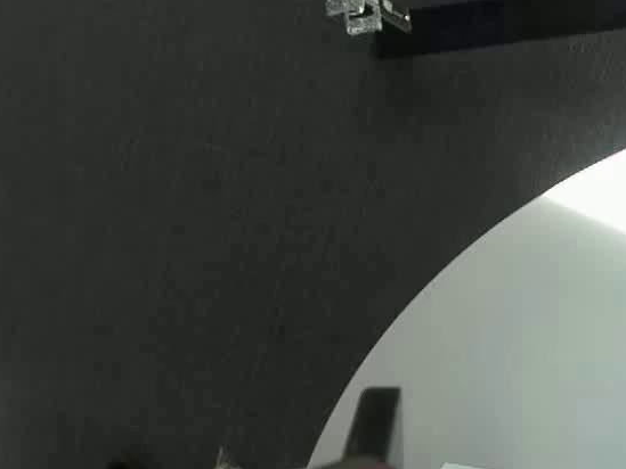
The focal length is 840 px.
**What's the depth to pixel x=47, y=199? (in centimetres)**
169.8

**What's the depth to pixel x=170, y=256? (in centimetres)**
161.6

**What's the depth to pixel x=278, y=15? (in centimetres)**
149.7

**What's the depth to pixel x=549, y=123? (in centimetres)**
134.2

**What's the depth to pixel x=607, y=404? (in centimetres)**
61.5

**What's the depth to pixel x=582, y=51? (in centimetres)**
131.3

